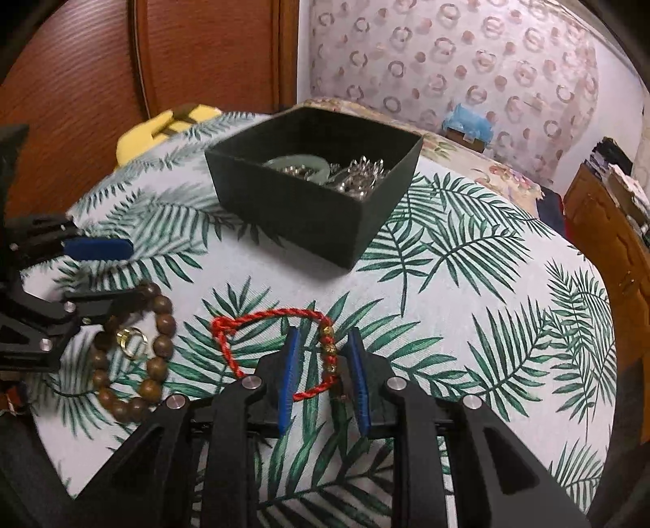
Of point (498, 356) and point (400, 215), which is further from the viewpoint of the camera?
point (400, 215)

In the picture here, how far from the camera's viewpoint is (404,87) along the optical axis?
1466mm

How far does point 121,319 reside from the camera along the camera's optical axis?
12.7 cm

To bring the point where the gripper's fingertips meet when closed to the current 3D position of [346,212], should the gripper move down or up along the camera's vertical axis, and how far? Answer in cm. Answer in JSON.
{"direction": "up", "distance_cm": 6.9}

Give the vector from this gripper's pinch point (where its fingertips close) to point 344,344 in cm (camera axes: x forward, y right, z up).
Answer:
(0.4, 1.0, -0.2)

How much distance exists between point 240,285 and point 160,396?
8.6 cm

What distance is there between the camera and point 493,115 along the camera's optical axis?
4.111ft

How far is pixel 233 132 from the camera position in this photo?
1.017 ft

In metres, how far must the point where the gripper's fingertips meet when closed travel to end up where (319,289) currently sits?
0.037

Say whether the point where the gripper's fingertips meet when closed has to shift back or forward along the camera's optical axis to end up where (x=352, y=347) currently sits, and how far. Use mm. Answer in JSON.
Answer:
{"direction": "back", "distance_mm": 24}

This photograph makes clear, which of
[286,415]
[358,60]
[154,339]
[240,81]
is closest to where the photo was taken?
[286,415]

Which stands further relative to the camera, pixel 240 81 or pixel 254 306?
pixel 240 81

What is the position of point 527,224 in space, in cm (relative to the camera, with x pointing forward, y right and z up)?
(20.8, 23.0, 5.6)

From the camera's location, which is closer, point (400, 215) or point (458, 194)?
point (400, 215)

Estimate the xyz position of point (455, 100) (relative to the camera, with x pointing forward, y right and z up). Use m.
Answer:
(1.345, 0.986, 1.305)

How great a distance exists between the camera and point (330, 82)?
170.3 centimetres

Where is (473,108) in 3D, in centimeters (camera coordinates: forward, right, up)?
(131.3, 112.1, 124.2)

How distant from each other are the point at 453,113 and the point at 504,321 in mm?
1997

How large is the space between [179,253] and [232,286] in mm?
59

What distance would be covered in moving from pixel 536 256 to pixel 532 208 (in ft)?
3.090

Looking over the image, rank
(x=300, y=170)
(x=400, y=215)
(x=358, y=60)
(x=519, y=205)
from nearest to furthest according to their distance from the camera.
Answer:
(x=400, y=215) < (x=300, y=170) < (x=519, y=205) < (x=358, y=60)

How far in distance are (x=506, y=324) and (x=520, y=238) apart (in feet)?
0.385

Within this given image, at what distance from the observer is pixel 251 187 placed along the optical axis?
0.155 m

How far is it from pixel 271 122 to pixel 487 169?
3.673 feet

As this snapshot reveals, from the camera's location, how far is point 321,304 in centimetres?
14.8

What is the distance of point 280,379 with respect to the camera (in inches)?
3.33

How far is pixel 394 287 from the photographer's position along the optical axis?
15.6cm
